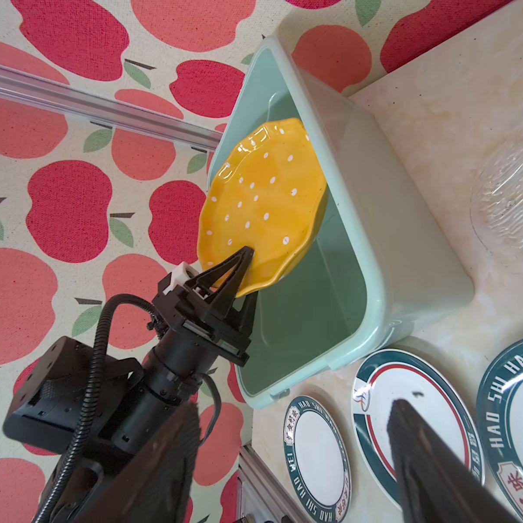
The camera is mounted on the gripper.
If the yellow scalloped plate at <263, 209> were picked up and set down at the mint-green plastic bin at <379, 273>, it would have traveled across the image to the right.
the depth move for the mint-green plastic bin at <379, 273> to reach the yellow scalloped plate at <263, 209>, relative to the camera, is farther
